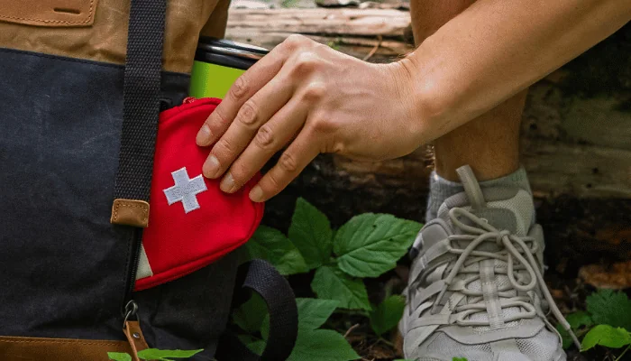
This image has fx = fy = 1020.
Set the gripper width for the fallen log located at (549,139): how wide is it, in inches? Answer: 10.1
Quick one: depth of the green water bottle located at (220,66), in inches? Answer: 29.5
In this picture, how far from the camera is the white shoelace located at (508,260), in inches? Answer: 31.9
